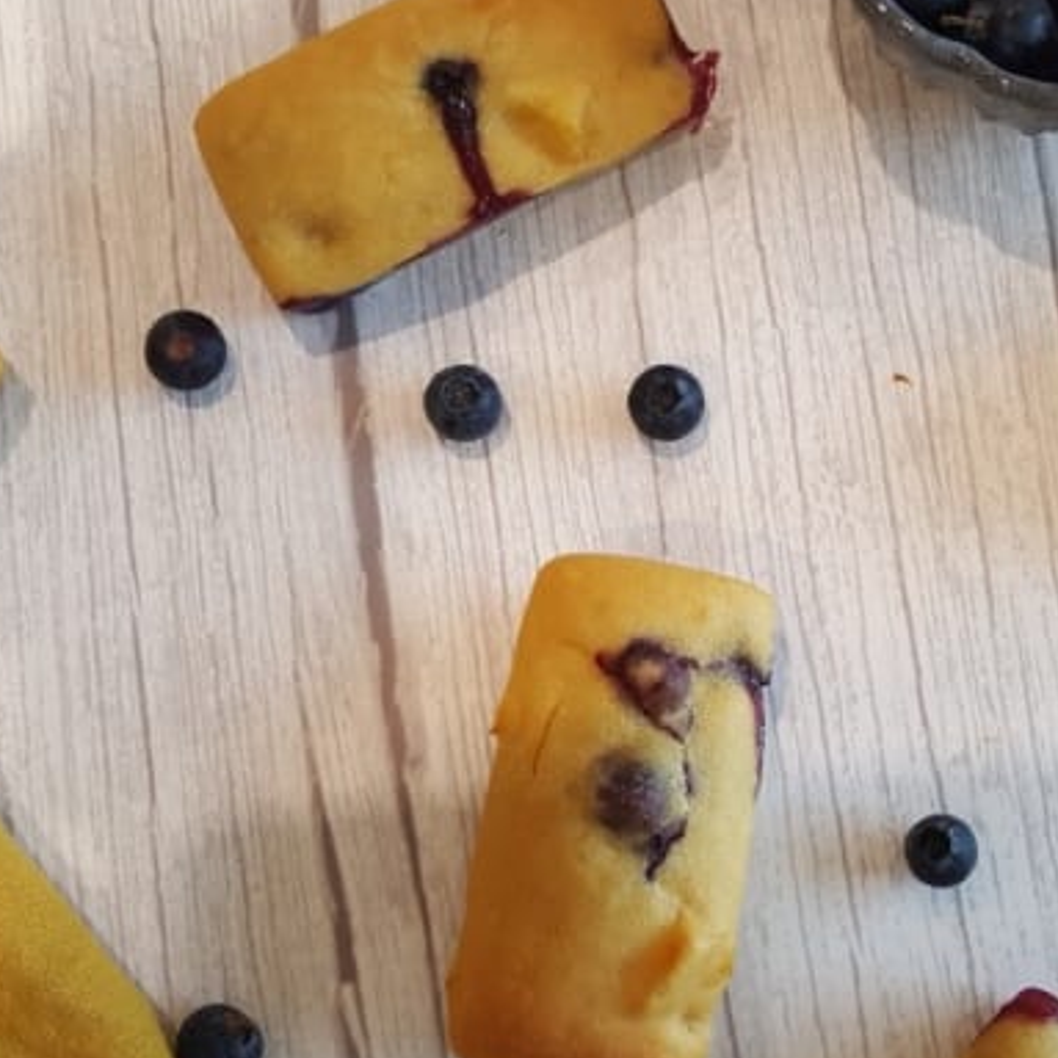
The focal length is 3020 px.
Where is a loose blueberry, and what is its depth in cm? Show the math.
Location: (1009, 26)
Edges: (970, 1), (1056, 53)
Size in the image = √((1056 − 970)² + (53 − 1)²) = 100 px
Actual size ≈ 1.5 cm
Depth = focal length × actual size / size in the image = 3020 × 1.5 / 100 = 45.3 cm
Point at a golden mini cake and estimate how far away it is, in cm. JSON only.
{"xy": [614, 832], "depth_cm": 45.2}
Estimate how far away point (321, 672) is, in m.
0.49
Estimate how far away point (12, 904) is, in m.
0.48
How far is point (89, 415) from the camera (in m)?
0.50
